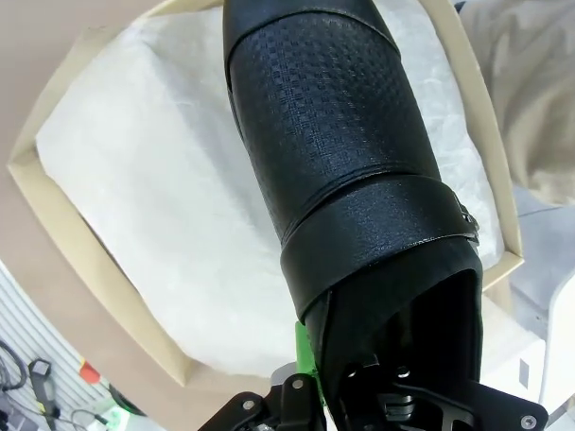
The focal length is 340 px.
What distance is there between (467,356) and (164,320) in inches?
13.83

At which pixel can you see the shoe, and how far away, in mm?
(335, 153), 103 mm

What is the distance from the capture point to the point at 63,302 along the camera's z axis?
37.4 cm

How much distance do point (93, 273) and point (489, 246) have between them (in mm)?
410

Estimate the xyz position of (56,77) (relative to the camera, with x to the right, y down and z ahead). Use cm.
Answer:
(-17.2, -10.4, 20.1)

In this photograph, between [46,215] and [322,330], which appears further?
[46,215]

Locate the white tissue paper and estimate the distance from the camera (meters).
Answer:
(147, 210), 0.274 meters

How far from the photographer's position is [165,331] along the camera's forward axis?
40.5 cm

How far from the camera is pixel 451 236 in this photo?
95 millimetres

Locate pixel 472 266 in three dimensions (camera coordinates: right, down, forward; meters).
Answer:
(0.057, 0.015, 0.096)

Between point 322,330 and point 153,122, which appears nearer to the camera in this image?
point 322,330

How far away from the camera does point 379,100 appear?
0.356ft

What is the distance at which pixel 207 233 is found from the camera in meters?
0.257

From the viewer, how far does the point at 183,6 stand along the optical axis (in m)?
0.186

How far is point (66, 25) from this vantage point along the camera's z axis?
0.868ft

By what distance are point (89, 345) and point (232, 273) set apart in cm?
29.7

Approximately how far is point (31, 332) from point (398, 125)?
0.745 metres

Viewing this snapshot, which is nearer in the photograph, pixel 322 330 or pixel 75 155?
pixel 322 330

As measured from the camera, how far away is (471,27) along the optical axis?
0.412m
